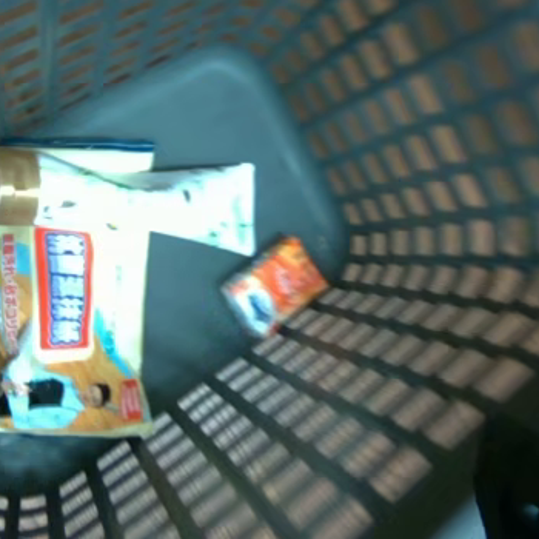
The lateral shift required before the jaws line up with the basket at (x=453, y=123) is 16 cm to the right.
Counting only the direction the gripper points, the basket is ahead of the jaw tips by 25 cm.
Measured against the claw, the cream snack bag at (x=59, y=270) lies left.
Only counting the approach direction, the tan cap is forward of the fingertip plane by 23 cm.
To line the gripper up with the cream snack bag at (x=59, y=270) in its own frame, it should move 10 cm to the left and 8 cm down.
